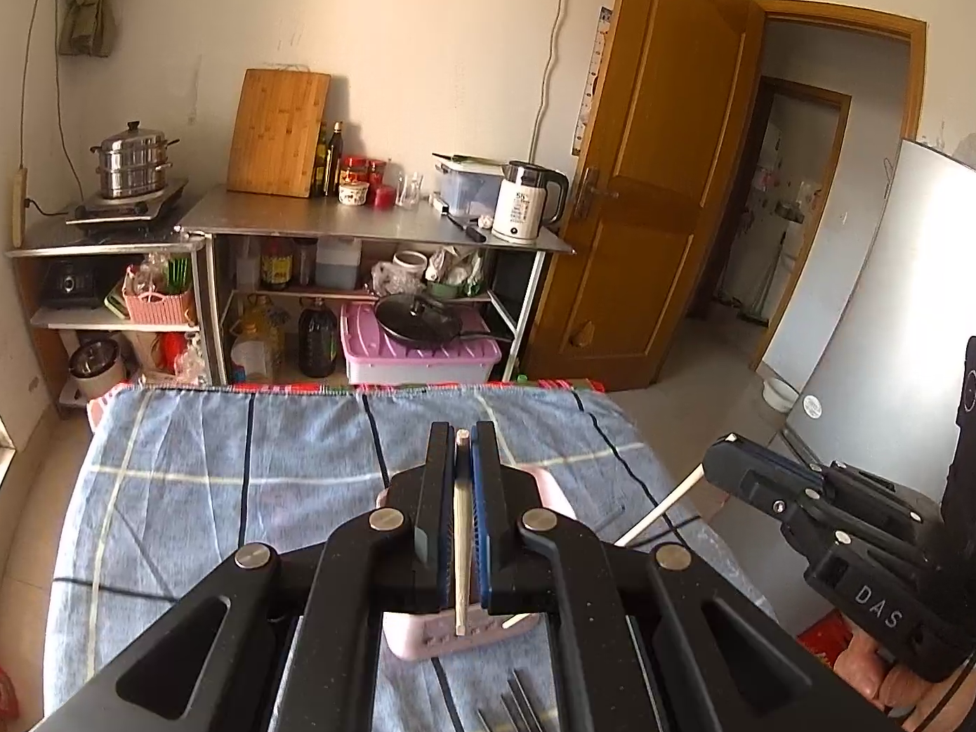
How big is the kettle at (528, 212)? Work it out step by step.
True size ≈ 24.2 cm
Endpoints: (523, 242), (538, 165)
Size in the image = √((538 − 523)² + (242 − 165)²) = 78 px
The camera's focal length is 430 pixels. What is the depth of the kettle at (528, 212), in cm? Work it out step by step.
Distance from the camera = focal length × true size ÷ size in the image = 430 × 24.2 ÷ 78 = 133.4 cm
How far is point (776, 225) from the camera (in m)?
3.067
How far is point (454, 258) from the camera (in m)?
1.612
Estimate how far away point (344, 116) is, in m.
1.378
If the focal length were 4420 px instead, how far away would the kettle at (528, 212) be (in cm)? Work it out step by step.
Distance from the camera = focal length × true size ÷ size in the image = 4420 × 24.2 ÷ 78 = 1371.3 cm
